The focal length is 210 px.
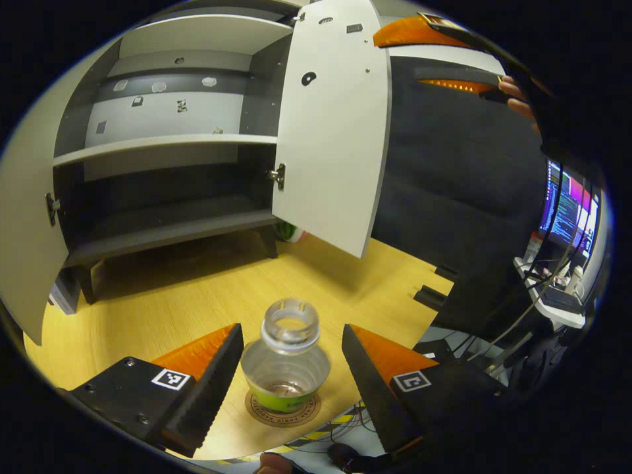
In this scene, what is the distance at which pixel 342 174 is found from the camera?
30.3 cm

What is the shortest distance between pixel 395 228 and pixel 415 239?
21.4 centimetres

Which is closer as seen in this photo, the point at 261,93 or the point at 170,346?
the point at 170,346

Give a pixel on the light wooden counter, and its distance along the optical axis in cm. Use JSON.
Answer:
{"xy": [191, 289], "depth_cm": 35.0}

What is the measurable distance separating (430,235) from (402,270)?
0.714 m

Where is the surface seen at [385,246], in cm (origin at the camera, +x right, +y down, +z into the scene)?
(23.6, 3.6, 68.7)

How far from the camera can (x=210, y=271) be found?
0.421 metres

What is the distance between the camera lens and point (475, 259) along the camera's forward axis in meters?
0.924

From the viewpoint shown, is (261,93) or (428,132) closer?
(261,93)

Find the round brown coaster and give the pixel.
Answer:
[283,421]

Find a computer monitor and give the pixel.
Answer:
(569, 210)

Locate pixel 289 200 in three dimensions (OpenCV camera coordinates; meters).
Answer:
(-0.051, -0.082, 0.408)

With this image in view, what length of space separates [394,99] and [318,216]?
3.359 ft

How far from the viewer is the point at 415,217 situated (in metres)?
1.116

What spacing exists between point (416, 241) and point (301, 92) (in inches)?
44.30

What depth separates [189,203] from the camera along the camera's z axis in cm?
50.6

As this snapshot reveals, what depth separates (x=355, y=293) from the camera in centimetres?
43.0

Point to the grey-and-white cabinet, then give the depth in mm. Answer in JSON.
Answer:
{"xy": [172, 141], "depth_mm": 249}

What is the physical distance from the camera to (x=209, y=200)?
0.543 meters

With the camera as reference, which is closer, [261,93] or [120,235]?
[120,235]

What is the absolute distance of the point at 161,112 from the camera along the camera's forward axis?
36.5cm
